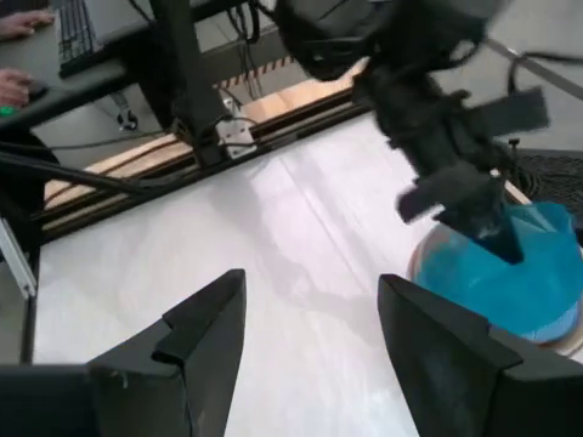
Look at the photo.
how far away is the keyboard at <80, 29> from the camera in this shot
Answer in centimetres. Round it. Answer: 113 cm
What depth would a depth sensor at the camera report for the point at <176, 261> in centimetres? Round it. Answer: 67 cm
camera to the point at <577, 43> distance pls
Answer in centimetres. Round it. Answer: 243 cm
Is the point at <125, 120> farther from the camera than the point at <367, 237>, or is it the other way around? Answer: The point at <125, 120>
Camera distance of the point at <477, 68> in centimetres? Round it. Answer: 246 cm
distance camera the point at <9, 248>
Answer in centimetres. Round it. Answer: 65 cm
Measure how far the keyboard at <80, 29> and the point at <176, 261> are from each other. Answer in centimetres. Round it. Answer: 90 cm
